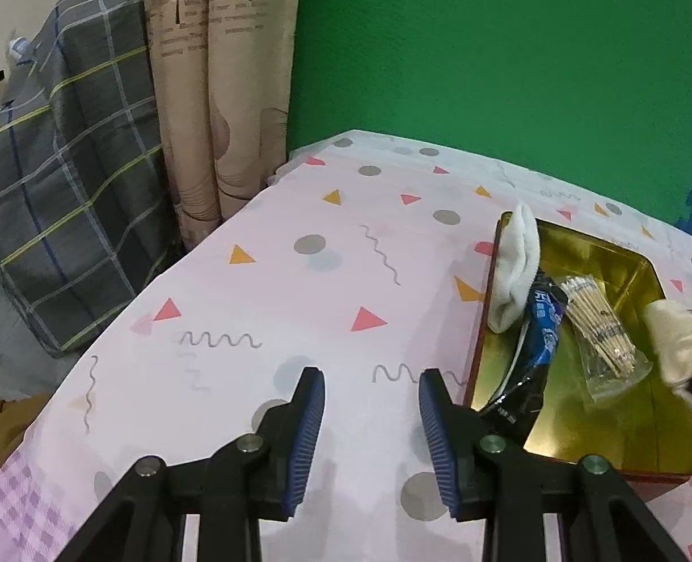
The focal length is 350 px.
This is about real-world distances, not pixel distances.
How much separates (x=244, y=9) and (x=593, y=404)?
0.548 metres

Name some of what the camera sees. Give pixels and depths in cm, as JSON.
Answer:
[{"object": "white knit sock", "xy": [515, 266], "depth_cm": 23.6}]

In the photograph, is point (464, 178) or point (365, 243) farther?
point (464, 178)

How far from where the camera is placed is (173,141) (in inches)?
16.67

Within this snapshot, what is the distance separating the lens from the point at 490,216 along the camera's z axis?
0.384 metres

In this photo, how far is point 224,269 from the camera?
1.050ft

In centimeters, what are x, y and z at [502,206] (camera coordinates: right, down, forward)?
(19.6, -9.5, 40.1)

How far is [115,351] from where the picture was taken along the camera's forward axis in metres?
0.250

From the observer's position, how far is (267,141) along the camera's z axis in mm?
575

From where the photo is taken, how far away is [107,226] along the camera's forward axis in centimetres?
52.8

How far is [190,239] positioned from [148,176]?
22.8cm

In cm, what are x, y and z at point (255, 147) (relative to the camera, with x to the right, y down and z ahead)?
(-13.9, -20.2, 49.0)

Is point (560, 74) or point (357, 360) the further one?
point (560, 74)

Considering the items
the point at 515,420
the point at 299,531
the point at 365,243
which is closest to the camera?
the point at 299,531

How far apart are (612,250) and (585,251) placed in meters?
0.032

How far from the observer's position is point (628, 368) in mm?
207

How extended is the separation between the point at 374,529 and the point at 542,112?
570 millimetres

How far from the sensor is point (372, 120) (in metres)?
0.586
